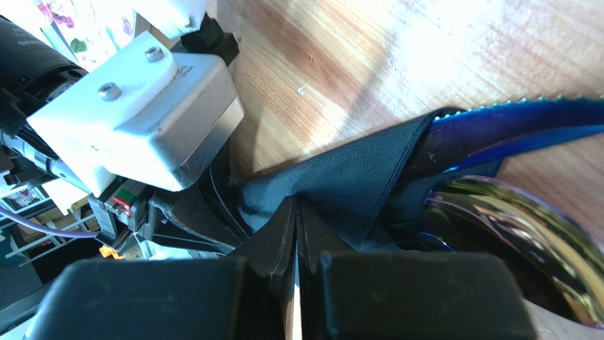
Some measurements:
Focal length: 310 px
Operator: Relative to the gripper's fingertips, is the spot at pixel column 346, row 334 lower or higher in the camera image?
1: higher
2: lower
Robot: 2
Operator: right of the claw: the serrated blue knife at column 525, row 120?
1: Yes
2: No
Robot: 1
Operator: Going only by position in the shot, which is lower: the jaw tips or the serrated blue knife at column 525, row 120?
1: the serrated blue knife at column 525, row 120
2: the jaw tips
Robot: 2
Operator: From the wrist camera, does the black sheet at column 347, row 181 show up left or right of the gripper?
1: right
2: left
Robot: 1
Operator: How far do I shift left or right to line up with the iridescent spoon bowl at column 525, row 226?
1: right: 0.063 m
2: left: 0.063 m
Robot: 1
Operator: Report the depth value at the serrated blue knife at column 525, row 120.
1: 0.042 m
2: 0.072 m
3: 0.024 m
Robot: 2
